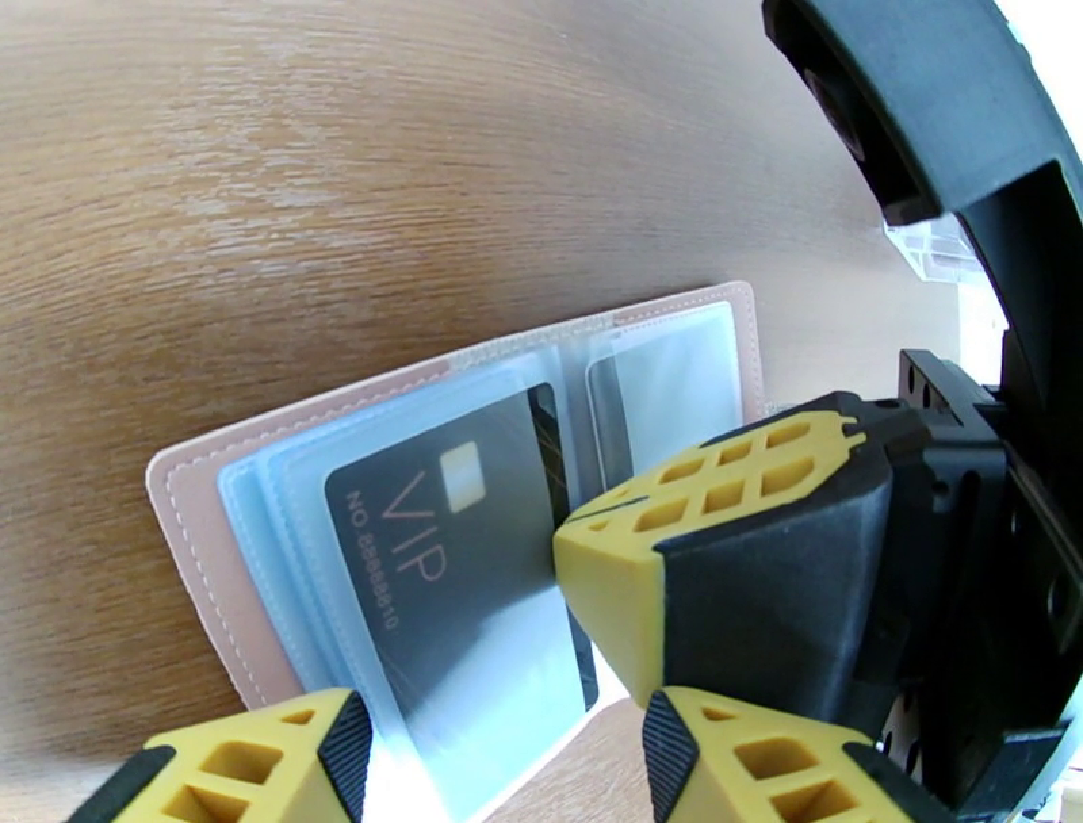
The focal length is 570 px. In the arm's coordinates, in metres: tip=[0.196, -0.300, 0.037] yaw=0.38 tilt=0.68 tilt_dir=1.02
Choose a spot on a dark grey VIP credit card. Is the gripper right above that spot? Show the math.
Dark grey VIP credit card: at (441, 519)
Going straight down, the gripper lands at: (463, 655)
Error right in the picture ≈ -0.004 m
Error up in the picture ≈ 0.031 m
Picture right, in the arm's axes = (cos(yaw), sin(yaw)) = (cos(0.38), sin(0.38)) = (0.929, 0.371)
Picture up, in the arm's axes = (-sin(yaw), cos(yaw)) = (-0.371, 0.929)
Move = error right × picture right + error up × picture up = -0.004 × (0.929, 0.371) + 0.031 × (-0.371, 0.929) = (-0.015, 0.027) m
New position = tip + move = (0.196, -0.300) + (-0.015, 0.027) = (0.181, -0.273) m
Distance to move = √((-0.015)² + 0.027²) = 0.031 m
Lined up (within 0.02 m)? 0.031 ≥ 0.02, so no
